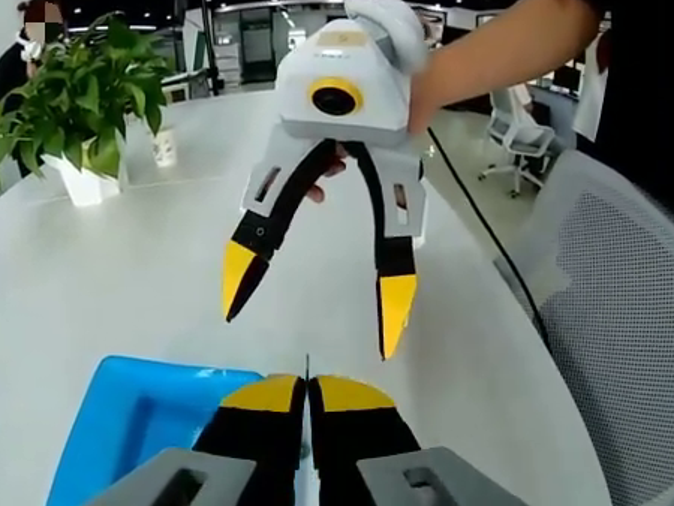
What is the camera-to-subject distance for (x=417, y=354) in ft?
0.821

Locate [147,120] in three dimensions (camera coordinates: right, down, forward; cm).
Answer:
(-33.0, -23.2, 44.9)

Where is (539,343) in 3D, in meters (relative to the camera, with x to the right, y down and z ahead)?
(0.194, 0.088, 0.247)

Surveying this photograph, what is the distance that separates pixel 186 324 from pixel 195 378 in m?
0.109

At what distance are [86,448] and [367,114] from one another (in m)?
0.266

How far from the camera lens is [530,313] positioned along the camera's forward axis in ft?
0.979

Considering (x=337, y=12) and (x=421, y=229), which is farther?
(x=337, y=12)

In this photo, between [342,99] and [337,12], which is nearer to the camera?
[342,99]

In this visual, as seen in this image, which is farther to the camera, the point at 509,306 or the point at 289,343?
the point at 509,306

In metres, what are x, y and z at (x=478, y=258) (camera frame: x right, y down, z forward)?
(0.169, 0.008, 0.351)

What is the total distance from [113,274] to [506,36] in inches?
19.57

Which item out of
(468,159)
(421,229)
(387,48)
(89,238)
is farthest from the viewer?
(468,159)

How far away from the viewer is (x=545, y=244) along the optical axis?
11.67 inches

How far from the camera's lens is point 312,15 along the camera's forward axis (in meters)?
4.570

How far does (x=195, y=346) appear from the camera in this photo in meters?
0.248

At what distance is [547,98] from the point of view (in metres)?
2.697

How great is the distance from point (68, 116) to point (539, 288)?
682mm

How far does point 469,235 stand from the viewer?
38.9 cm

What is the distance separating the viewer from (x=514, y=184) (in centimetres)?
233.1

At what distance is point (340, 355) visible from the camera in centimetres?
25.0

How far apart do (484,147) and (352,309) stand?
3.469m

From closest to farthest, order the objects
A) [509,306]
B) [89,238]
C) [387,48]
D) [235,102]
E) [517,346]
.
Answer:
[387,48]
[517,346]
[509,306]
[89,238]
[235,102]

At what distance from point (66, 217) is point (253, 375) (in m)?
0.530
